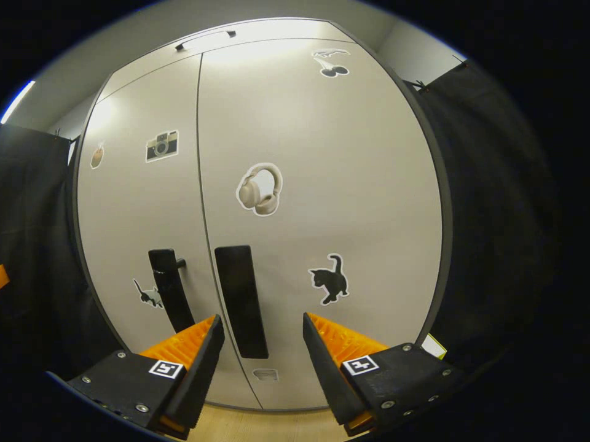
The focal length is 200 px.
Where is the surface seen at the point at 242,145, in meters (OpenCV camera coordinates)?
(-0.049, -0.085, 0.176)

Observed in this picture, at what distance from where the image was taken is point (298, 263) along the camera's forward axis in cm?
18.3

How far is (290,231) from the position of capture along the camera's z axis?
0.596ft

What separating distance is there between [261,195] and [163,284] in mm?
129

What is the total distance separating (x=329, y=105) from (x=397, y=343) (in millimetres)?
345

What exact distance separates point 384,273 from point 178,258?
22.0 cm

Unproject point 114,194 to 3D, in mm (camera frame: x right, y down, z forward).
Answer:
(-224, -41, 168)

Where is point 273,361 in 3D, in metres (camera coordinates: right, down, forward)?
(-0.017, 0.204, 0.189)

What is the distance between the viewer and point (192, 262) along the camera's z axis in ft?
0.59

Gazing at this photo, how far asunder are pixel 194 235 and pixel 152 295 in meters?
0.12

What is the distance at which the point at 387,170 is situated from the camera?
0.603ft

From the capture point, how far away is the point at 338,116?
0.18m

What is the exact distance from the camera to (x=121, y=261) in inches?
6.85

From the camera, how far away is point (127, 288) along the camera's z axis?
0.18 m

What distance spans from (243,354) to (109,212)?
0.25 meters

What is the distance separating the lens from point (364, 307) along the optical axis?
0.19 meters

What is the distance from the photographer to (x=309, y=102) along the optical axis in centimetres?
17.9

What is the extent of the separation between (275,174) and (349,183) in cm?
7.2
